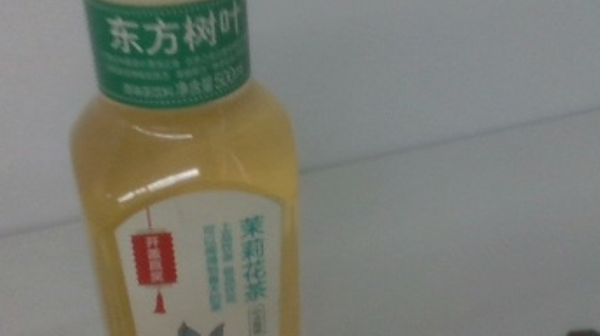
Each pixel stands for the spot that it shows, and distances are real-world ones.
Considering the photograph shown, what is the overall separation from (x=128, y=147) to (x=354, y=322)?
17.6 centimetres

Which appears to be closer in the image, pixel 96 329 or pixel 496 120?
pixel 96 329

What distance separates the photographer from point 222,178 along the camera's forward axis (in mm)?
203

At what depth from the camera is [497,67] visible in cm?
45.9

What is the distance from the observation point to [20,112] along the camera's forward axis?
0.38 m

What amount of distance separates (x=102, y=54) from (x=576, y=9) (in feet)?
1.10

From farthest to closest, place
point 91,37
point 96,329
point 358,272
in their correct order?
point 358,272
point 96,329
point 91,37

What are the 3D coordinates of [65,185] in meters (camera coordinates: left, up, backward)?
(0.122, -0.009, -0.410)

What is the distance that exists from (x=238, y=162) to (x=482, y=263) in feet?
0.68

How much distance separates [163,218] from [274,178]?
3.1 cm

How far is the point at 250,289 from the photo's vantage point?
0.731 ft

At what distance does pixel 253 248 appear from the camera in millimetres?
215

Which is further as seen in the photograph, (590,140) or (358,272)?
(590,140)

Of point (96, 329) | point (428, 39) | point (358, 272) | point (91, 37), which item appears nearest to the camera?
point (91, 37)

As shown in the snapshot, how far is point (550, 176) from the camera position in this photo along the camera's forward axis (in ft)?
1.45

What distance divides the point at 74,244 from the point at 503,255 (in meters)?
0.21

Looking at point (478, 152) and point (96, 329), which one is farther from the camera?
point (478, 152)

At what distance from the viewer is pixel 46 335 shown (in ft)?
1.12

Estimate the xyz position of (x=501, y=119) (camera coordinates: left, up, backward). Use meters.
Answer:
(-0.122, 0.030, -0.483)

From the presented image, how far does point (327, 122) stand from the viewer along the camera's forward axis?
0.44 meters

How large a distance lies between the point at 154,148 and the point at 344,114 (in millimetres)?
251

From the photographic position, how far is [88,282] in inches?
14.54

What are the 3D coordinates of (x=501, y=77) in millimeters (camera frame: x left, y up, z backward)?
(-117, 53, -465)
